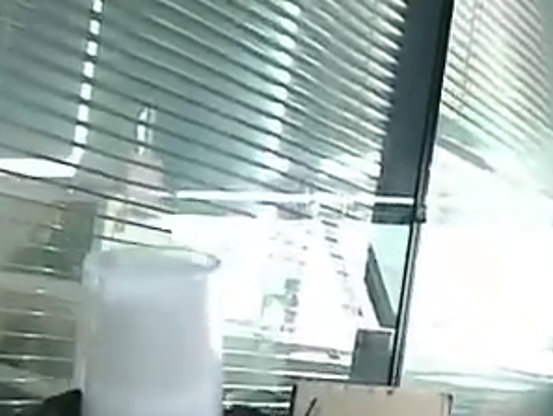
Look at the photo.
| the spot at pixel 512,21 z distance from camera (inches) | 56.8 |
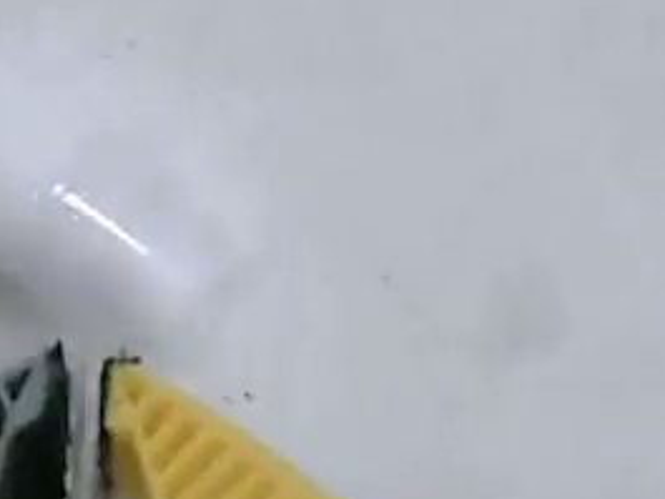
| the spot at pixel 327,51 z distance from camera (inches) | 5.1 |
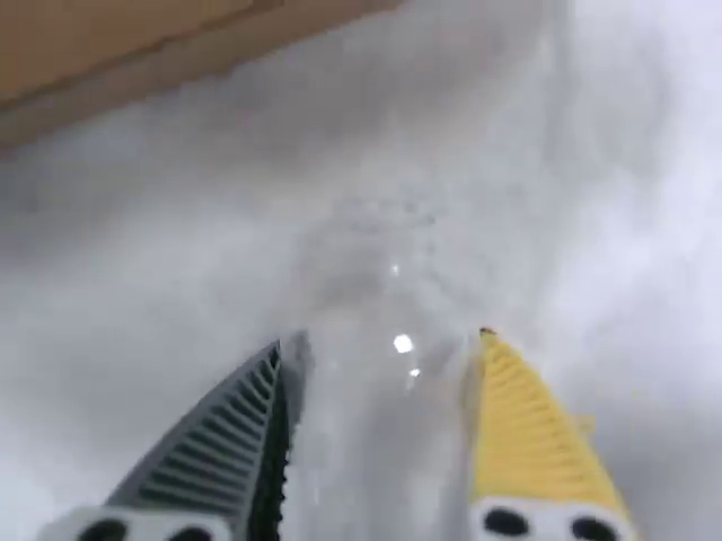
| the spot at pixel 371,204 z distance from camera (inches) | 4.4 |
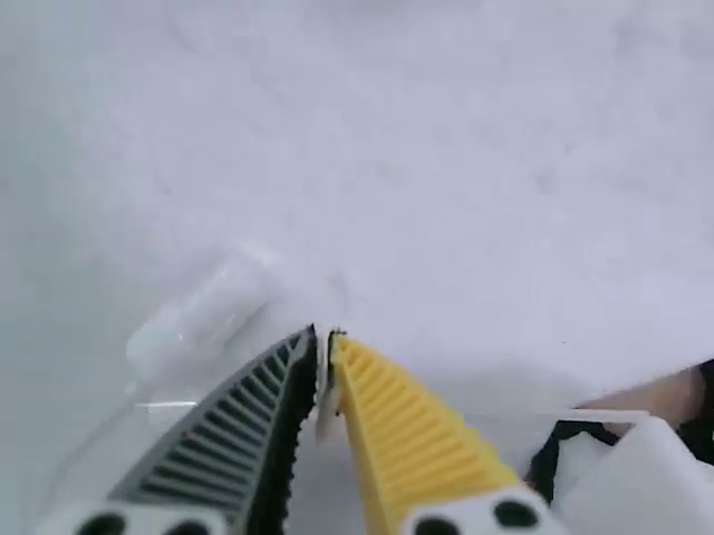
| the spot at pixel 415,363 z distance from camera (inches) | 6.4 |
